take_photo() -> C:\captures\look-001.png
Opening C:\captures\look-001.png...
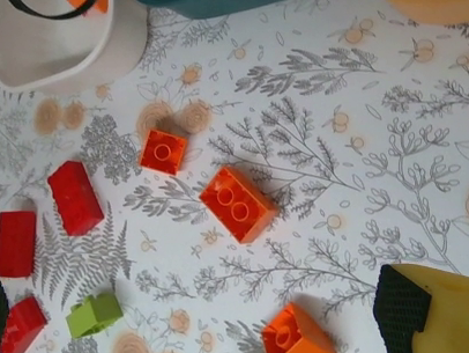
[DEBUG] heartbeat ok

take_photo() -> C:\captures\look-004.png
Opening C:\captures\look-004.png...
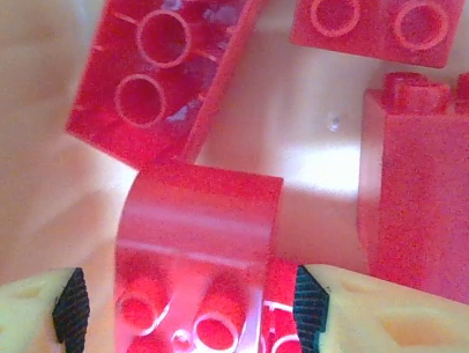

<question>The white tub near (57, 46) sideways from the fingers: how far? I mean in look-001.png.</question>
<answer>left: 5.4 in</answer>
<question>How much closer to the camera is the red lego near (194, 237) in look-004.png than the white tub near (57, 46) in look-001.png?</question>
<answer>15.8 in</answer>
